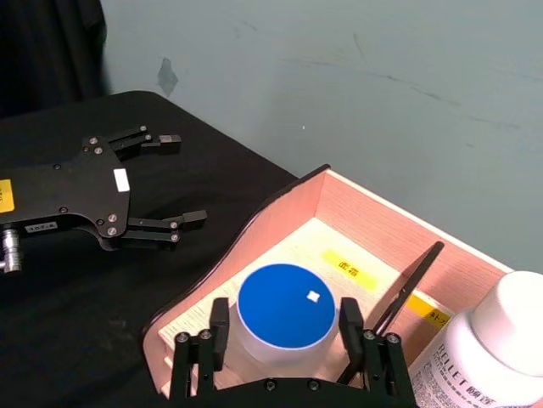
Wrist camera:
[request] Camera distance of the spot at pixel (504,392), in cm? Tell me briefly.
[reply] From the viewpoint of this photo, the spot at pixel (504,392) is 13.7 cm away.
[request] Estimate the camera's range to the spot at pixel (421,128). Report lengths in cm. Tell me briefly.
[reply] The depth of the spot at pixel (421,128) is 36.5 cm.
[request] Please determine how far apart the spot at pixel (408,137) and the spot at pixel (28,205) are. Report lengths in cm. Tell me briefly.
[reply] distance from the spot at pixel (408,137) to the spot at pixel (28,205) is roughly 36.3 cm
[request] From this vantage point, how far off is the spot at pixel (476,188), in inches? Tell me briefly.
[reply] The z-distance from the camera to the spot at pixel (476,188) is 13.8 in.
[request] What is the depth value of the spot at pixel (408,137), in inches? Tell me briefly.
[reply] In camera coordinates, the spot at pixel (408,137) has a depth of 14.9 in.
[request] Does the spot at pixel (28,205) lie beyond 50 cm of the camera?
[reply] No.
